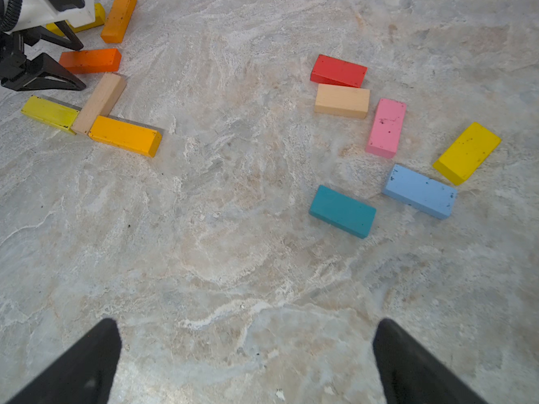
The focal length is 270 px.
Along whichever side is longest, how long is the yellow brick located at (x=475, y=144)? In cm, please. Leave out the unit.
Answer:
6.5
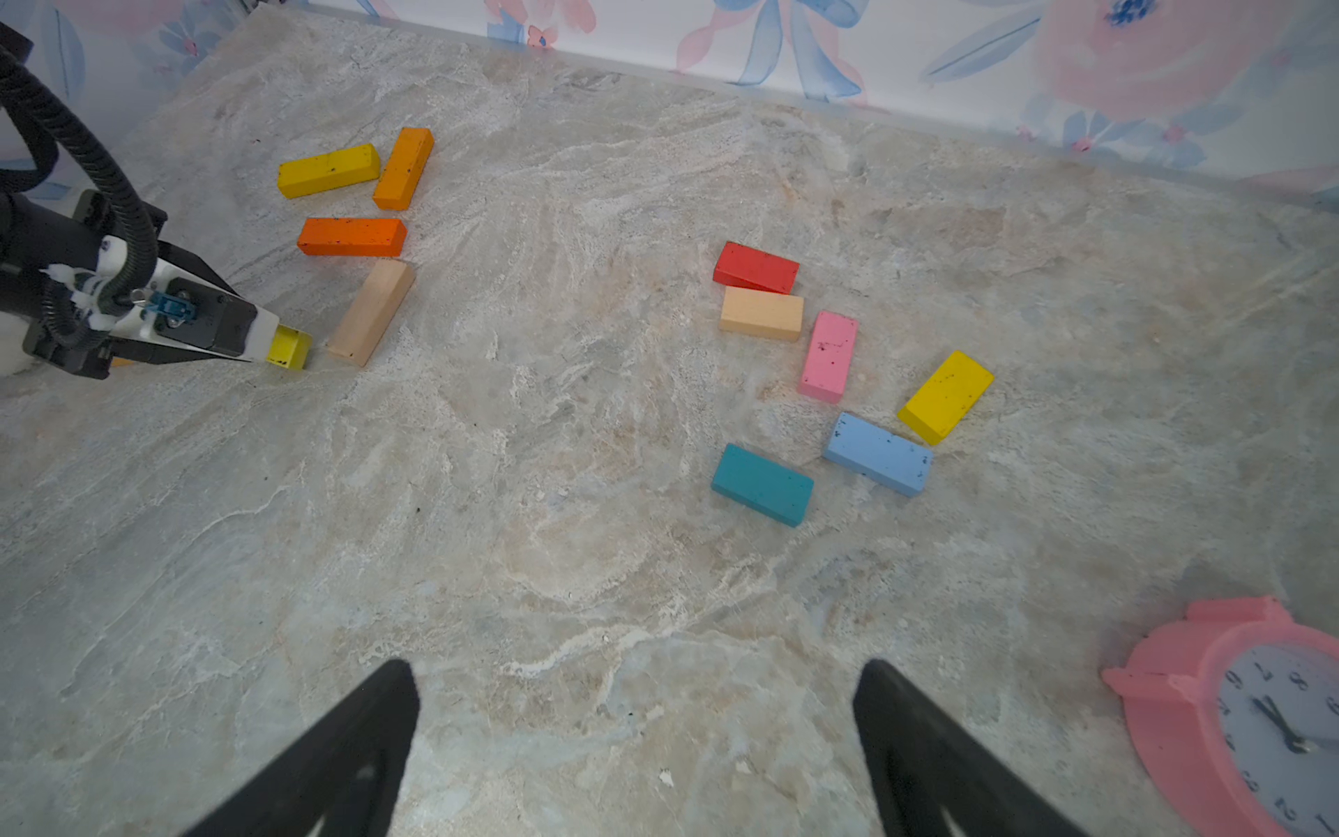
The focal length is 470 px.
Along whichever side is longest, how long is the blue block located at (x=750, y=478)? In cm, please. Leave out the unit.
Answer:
6.1
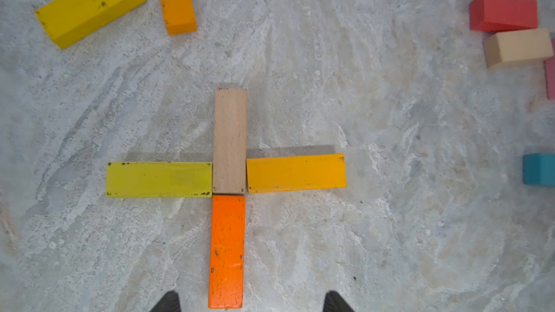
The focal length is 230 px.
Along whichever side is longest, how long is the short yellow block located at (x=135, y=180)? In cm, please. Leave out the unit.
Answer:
8.7
